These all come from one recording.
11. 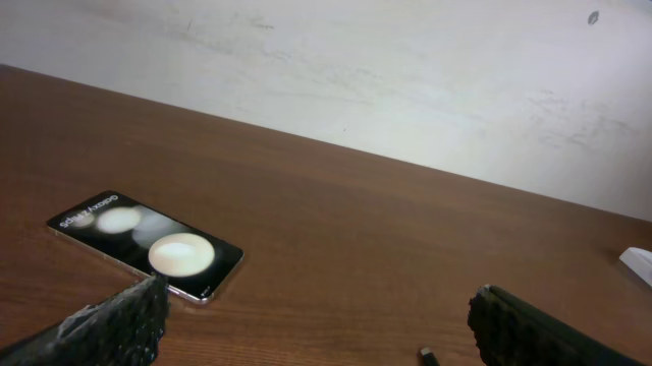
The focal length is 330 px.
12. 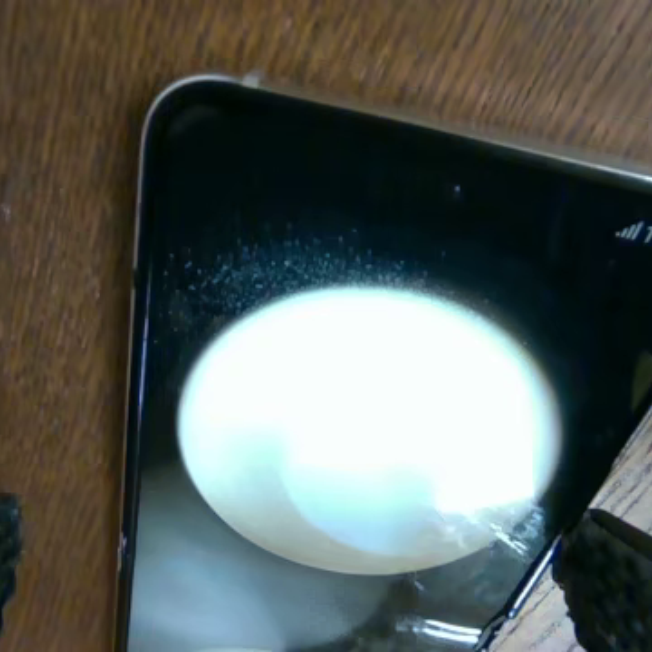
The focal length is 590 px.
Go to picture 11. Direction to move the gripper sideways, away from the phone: right.
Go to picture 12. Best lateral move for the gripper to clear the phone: left.
